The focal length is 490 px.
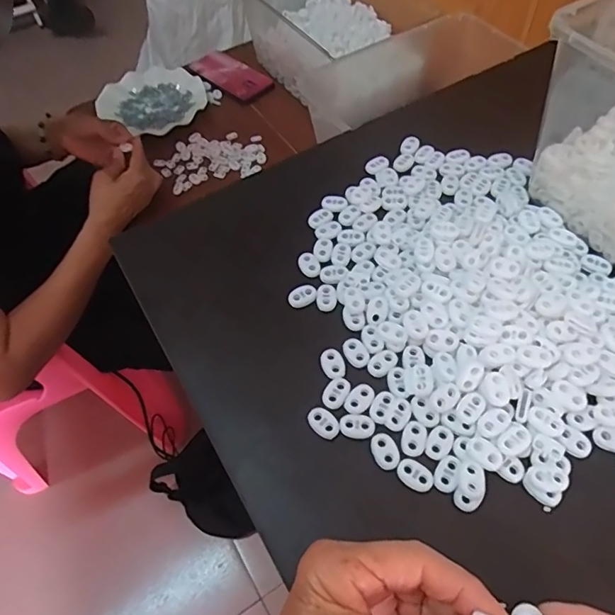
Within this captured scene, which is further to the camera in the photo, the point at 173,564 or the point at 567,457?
the point at 173,564

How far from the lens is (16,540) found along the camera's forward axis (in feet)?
3.55

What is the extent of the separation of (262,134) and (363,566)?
740 millimetres

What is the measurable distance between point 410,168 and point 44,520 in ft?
3.63

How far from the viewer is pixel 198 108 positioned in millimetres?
853

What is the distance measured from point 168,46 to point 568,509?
124.2 centimetres

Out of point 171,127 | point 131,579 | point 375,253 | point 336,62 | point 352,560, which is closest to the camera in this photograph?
point 352,560

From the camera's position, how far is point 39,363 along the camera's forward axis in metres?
0.62

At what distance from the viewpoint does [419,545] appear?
221 millimetres

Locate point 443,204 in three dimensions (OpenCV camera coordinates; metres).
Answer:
(0.116, -0.088, 0.416)

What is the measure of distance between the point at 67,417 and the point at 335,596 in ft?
3.56

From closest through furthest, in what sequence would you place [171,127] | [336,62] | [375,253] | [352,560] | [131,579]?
[352,560] → [375,253] → [336,62] → [171,127] → [131,579]

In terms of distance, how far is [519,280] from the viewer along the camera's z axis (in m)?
0.35

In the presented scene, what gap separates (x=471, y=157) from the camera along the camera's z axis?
446mm

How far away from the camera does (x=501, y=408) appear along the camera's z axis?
31.3 centimetres

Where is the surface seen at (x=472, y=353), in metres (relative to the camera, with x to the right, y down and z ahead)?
(0.112, 0.031, 0.331)

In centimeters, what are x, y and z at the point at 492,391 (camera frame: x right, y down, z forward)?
(11.9, 5.4, 31.4)

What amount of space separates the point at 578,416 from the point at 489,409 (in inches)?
2.25

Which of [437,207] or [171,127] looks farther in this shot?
[171,127]

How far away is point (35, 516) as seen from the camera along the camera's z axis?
1.08 m

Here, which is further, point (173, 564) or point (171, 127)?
point (173, 564)

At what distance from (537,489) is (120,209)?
0.61m

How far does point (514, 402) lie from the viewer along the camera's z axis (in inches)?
12.35
